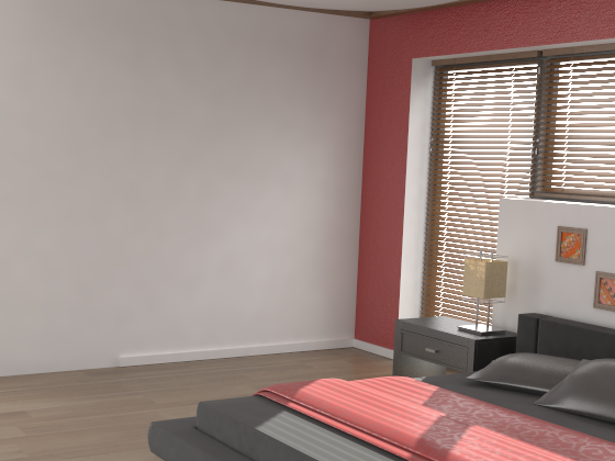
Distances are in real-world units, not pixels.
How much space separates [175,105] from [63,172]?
0.88 m

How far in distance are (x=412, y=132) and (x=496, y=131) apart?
676 mm

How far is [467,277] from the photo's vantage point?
575 cm

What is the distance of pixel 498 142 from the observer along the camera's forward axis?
635cm

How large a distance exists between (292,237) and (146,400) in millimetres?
1922

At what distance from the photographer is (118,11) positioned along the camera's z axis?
607 cm

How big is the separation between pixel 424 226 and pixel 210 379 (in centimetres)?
195

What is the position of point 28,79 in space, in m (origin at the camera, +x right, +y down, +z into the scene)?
(-1.68, -0.91, 5.78)

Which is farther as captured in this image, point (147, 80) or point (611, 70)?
point (147, 80)

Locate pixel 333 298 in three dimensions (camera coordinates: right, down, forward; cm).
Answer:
(19, 50, 719)

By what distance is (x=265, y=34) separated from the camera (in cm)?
667

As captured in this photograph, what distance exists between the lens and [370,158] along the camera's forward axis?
7.15 m

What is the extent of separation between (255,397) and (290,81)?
302cm

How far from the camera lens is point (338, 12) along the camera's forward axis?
21.4 feet

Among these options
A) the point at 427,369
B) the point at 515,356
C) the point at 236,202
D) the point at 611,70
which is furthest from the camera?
the point at 236,202

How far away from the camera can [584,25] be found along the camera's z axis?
555cm

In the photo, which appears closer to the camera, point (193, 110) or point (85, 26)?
point (85, 26)

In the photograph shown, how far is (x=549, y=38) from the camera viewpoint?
5759 millimetres

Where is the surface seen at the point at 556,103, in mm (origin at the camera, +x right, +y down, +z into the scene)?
(1478, -754, 5937)

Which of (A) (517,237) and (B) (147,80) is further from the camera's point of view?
(B) (147,80)

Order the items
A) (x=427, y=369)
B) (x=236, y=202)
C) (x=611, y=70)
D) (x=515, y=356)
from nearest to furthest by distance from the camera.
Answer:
1. (x=515, y=356)
2. (x=611, y=70)
3. (x=427, y=369)
4. (x=236, y=202)

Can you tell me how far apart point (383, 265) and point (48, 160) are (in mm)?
2508

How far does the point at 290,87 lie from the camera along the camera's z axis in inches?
269
